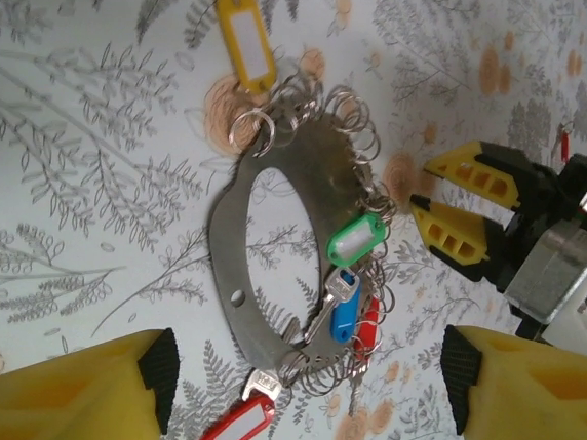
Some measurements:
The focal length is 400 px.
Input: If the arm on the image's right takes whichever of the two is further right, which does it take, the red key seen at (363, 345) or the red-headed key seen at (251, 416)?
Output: The red key
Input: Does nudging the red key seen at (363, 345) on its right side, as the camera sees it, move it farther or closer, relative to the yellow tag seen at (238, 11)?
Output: Closer
